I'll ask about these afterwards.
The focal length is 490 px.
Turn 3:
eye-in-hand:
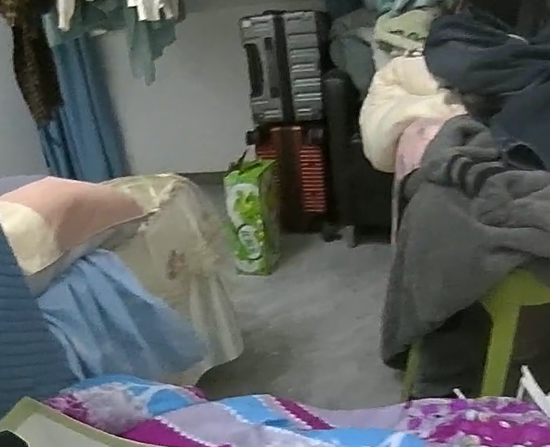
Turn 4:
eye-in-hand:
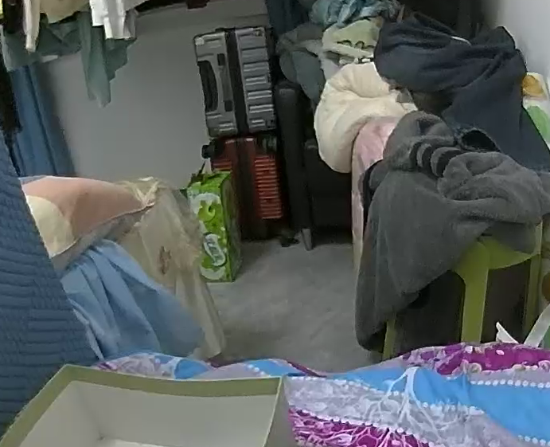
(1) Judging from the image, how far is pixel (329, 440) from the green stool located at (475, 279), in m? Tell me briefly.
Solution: Best guess: 0.484 m.
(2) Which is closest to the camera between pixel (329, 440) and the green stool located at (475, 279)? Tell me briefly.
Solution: pixel (329, 440)
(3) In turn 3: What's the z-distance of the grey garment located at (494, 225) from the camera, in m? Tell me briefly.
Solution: Close to 0.685 m.
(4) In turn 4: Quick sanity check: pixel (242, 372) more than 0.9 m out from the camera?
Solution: nope
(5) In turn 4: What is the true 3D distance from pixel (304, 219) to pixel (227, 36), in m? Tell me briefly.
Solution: Close to 0.719 m.
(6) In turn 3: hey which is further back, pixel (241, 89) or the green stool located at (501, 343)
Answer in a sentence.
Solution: Pixel (241, 89) is the more distant one.
